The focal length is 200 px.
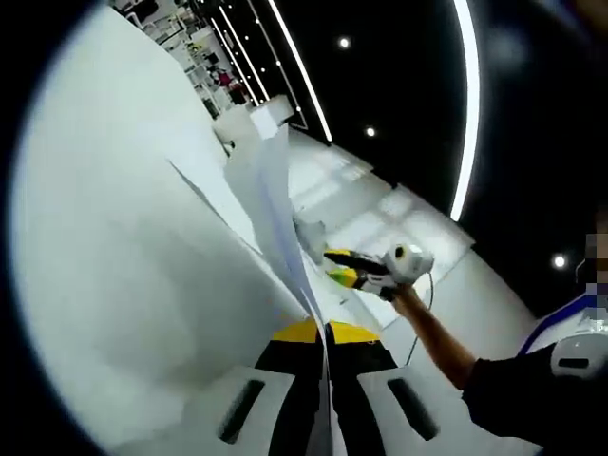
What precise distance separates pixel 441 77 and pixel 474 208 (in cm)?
178.0

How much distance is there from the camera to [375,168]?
3834 mm

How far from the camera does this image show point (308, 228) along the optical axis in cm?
277.3

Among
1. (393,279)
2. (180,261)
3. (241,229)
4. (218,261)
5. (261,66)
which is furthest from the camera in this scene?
(261,66)

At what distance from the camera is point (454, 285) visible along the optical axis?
208.9 centimetres

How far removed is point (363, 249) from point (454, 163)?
181.9cm

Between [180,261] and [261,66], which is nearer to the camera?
[180,261]

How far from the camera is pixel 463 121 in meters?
1.666

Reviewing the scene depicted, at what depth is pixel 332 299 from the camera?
0.974 metres

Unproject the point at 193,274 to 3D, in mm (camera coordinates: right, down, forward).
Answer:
(-84, 30, 111)

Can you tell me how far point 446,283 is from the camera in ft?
7.046

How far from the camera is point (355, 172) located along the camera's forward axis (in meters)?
3.927

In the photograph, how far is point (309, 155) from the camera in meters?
4.802

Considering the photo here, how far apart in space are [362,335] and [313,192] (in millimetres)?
3884

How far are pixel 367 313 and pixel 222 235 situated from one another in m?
2.469

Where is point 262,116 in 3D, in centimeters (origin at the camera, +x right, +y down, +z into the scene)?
(-30.9, -59.6, 92.0)

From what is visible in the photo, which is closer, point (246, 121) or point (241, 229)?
point (241, 229)

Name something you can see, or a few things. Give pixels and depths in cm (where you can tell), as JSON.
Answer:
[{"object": "dark sleeve", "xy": [494, 380]}, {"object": "white table", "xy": [408, 233], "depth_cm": 279.0}]
